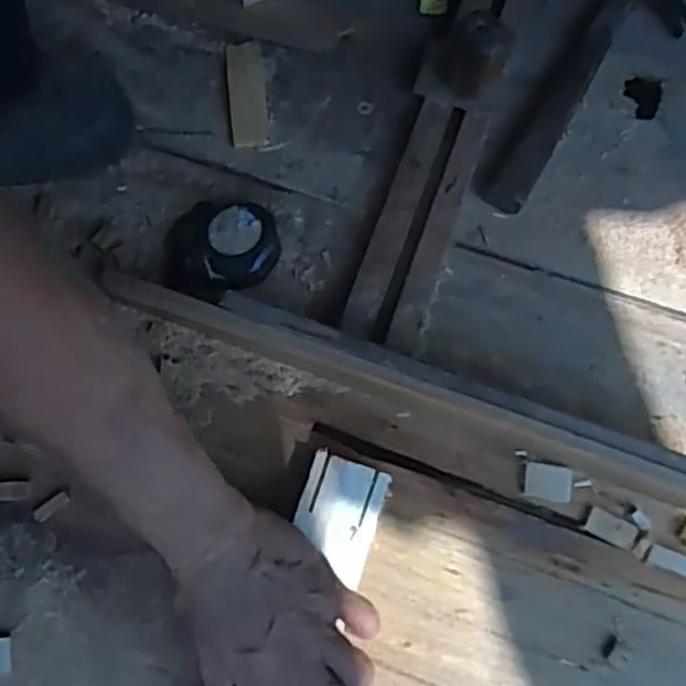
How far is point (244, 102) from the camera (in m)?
0.609
